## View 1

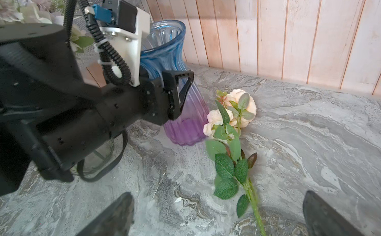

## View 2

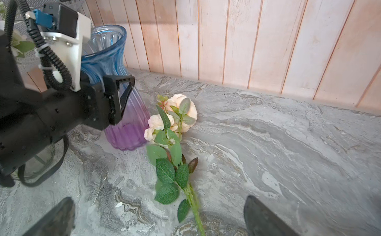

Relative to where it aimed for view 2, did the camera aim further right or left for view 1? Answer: left
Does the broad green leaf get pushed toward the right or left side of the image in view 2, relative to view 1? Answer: left
